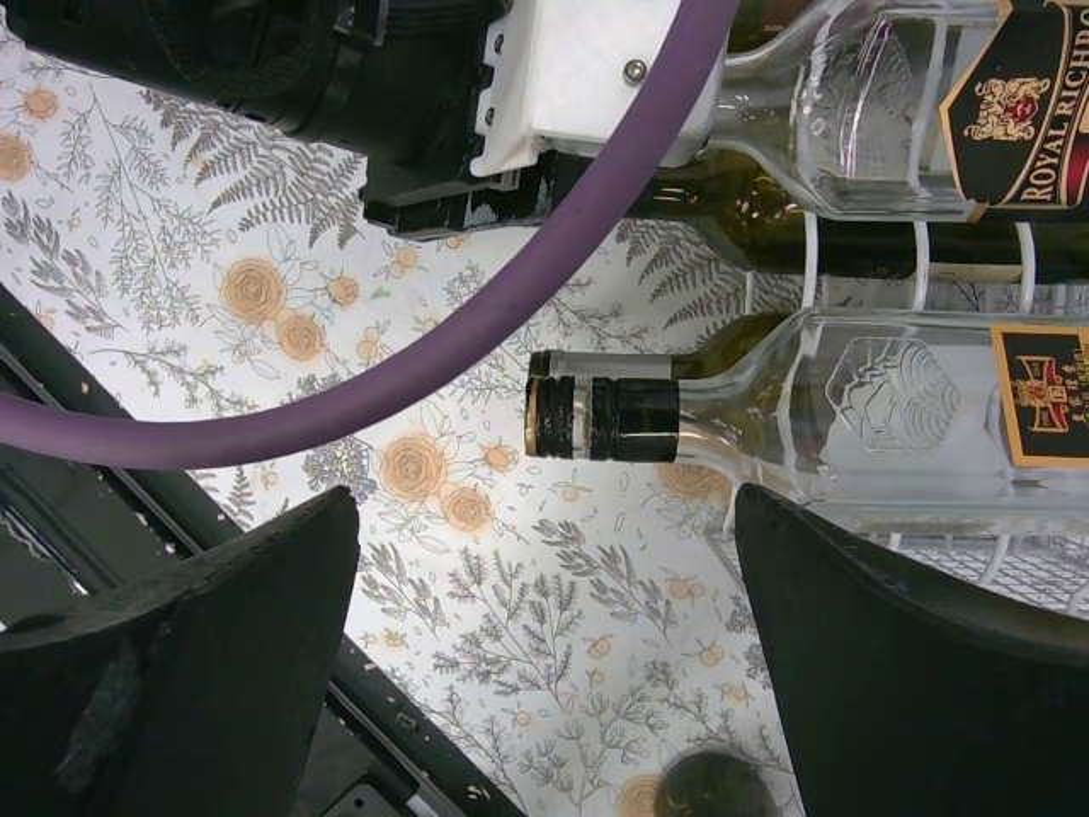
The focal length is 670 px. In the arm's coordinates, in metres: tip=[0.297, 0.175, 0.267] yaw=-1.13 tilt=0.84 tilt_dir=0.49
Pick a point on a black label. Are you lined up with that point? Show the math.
Black label: at (1042, 358)
Where the gripper would land if lowered straight down: (558, 465)
Gap right in the image ≈ 0.148 m
Gap up in the image ≈ 0.034 m
Image right, in the arm's axes = (cos(yaw), sin(yaw)) = (cos(-1.13), sin(-1.13)) = (0.427, -0.904)
Image up, in the arm's axes = (-sin(yaw), cos(yaw)) = (0.904, 0.427)
Move = gap right × image right + gap up × image up = 0.148 × (0.427, -0.904) + 0.034 × (0.904, 0.427) = (0.094, -0.119) m
New position = tip + move = (0.297, 0.175) + (0.094, -0.119) = (0.391, 0.056) m
Length of the move = √(0.094² + (-0.119)²) = 0.152 m
Lined up (within 0.02 m)? 0.152 ≥ 0.02, so no
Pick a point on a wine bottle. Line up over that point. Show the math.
Wine bottle: at (739, 336)
Where the gripper would land if lowered straight down: (558, 465)
Gap right in the image ≈ 0.082 m
Gap up in the image ≈ 0.051 m
Image right, in the arm's axes = (cos(yaw), sin(yaw)) = (cos(-1.13), sin(-1.13)) = (0.427, -0.904)
Image up, in the arm's axes = (-sin(yaw), cos(yaw)) = (0.904, 0.427)
Move = gap right × image right + gap up × image up = 0.082 × (0.427, -0.904) + 0.051 × (0.904, 0.427) = (0.081, -0.052) m
New position = tip + move = (0.297, 0.175) + (0.081, -0.052) = (0.378, 0.123) m
Length of the move = √(0.081² + (-0.052)²) = 0.096 m
Lined up before moving (within 0.02 m)? 0.096 ≥ 0.02, so no
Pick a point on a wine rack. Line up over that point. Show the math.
Wine rack: at (1042, 571)
Where the gripper would land if lowered straight down: (558, 465)
Gap right in the image ≈ 0.283 m
Gap up in the image ≈ -0.085 m
Image right, in the arm's axes = (cos(yaw), sin(yaw)) = (cos(-1.13), sin(-1.13)) = (0.427, -0.904)
Image up, in the arm's axes = (-sin(yaw), cos(yaw)) = (0.904, 0.427)
Move = gap right × image right + gap up × image up = 0.283 × (0.427, -0.904) + (-0.085) × (0.904, 0.427) = (0.044, -0.292) m
New position = tip + move = (0.297, 0.175) + (0.044, -0.292) = (0.341, -0.117) m
Length of the move = √(0.044² + (-0.292)²) = 0.295 m
Lined up before moving (within 0.02 m)? 0.295 ≥ 0.02, so no
